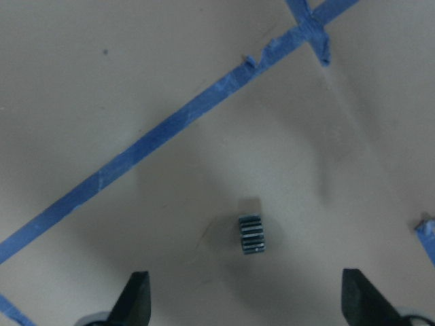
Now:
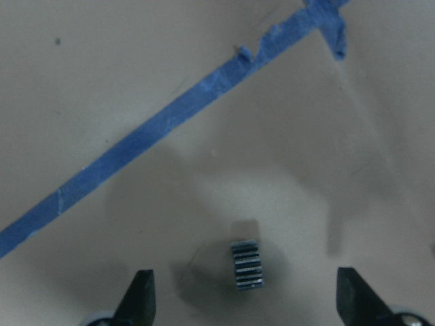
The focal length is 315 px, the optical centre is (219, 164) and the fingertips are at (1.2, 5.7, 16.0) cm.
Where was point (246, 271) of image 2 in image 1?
[251, 236]
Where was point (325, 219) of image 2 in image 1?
[316, 197]
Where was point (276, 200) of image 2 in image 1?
[276, 181]
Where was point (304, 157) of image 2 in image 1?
[298, 145]
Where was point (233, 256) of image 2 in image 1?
[240, 225]
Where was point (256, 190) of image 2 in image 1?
[259, 172]
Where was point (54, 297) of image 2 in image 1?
[91, 263]
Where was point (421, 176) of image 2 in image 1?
[396, 162]
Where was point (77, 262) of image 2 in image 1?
[112, 233]
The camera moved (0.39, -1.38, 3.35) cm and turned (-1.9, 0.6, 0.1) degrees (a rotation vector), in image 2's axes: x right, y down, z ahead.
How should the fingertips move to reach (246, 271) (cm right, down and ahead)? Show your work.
Match in image 1: (251, 236)
Lens distortion: small
Corrected for the turn = (251, 236) rotated by (1.9, -0.6, -0.1) degrees = (248, 225)
Disparity in y = 225 − 271 = -46 px
Pixels from centre = 225 − 164 = 61 px
Depth = (focal length × move down − pixels from centre × move ahead) / disparity = (315 × (-1.38) − 61 × 3.35) / (-46) = (-434.7 − 204.35) / (-46) = -639.05 / (-46) = 13.9 cm
Right of the camera = (x − centre x) × depth / focal length = (246 − 219) × 13.9 / 315 = 1.2 cm
Down from the camera = (y − centre y) × depth / focal length = (271 − 164) × 13.9 / 315 = 4.7 cm
Offset = (right, down, depth) − fingertips = (1.2, 4.7, 13.9) − (1.2, 5.7, 16.0) = (0.0, -1.0, -2.1) cm
Between the fingers? maybe
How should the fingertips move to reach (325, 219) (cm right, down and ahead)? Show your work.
Match in image 1: (316, 197)
Lens distortion: small
Corrected for the turn = (316, 197) rotated by (1.9, -0.6, -0.1) degrees = (312, 186)
Disparity in y = 186 − 219 = -33 px
Pixels from centre = 186 − 164 = 22 px
Depth = (focal length × move down − pixels from centre × move ahead) / disparity = (315 × (-1.38) − 22 × 3.35) / (-33) = (-434.7 − 73.7) / (-33) = -508.4 / (-33) = 15.4 cm
Right of the camera = (x − centre x) × depth / focal length = (325 − 219) × 15.4 / 315 = 5.2 cm
Down from the camera = (y − centre y) × depth / focal length = (219 − 164) × 15.4 / 315 = 2.7 cm
Offset = (right, down, depth) − fingertips = (5.2, 2.7, 15.4) − (1.2, 5.7, 16.0) = (4.0, -3.0, -0.6) cm
Between the fingers? no
